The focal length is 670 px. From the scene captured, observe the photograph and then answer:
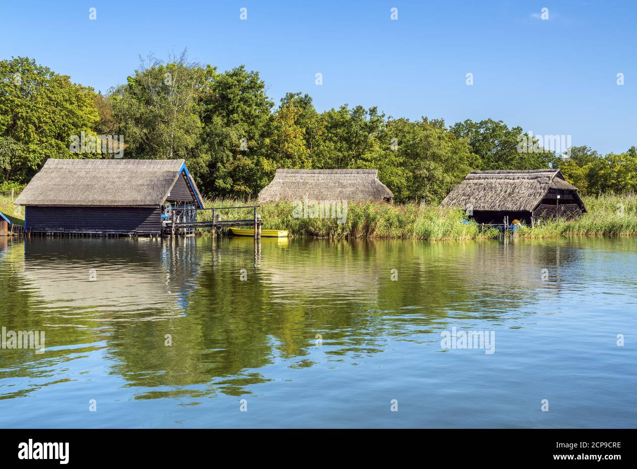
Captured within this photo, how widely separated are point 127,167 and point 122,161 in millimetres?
1122

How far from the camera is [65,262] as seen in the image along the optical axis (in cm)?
2775

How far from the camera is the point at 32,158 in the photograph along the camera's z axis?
212 feet

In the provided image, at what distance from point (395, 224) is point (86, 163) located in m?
23.2

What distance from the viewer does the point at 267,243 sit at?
42537 mm

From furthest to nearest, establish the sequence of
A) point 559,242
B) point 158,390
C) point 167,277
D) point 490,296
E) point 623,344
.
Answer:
point 559,242 → point 167,277 → point 490,296 → point 623,344 → point 158,390

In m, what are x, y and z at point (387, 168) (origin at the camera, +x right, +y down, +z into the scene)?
(6.87, -6.52, 66.48)

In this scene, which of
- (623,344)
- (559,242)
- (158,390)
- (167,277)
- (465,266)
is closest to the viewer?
(158,390)

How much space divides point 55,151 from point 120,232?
24357 mm

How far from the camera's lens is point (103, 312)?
1574 cm

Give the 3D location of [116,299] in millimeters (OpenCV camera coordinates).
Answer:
(-5331, 1719, 17682)

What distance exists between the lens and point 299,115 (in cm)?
6930

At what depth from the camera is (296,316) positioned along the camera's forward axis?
15.4 metres

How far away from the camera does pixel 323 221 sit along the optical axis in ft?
153

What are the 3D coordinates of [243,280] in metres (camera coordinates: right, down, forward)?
(-2.49, 1.55, 22.32)

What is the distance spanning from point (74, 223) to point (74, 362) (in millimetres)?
38724

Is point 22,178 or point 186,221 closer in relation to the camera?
point 186,221

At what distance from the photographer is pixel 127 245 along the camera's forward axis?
3911 cm

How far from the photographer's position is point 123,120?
58.1 meters

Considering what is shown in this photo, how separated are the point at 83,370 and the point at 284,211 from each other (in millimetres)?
39808

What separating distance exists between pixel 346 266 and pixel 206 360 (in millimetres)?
16070

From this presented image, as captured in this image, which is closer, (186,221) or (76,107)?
(186,221)

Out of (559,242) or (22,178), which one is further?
(22,178)
